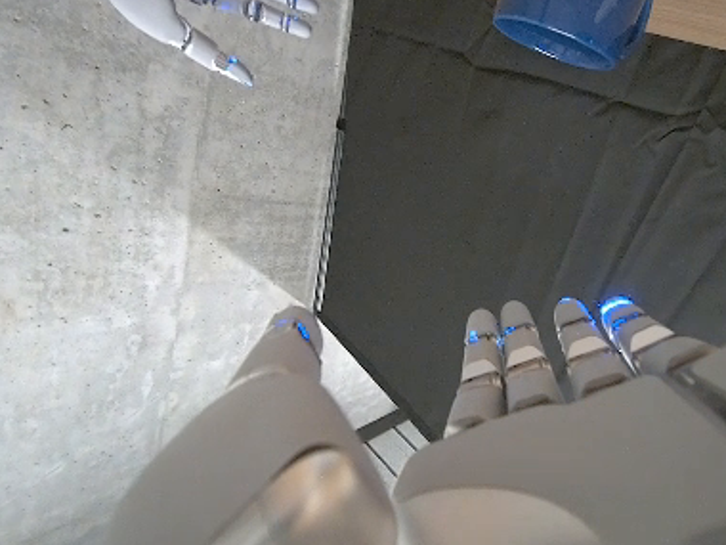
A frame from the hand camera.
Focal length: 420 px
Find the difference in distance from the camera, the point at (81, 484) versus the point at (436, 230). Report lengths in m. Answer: 0.223 metres.
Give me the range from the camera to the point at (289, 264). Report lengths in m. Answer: 1.288 metres.
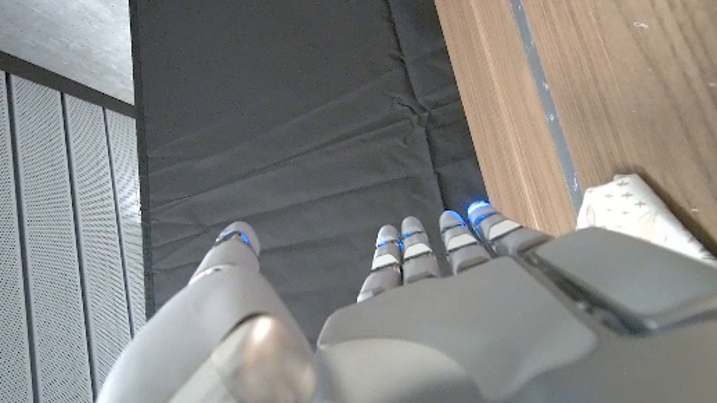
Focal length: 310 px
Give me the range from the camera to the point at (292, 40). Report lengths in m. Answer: 0.744 metres.
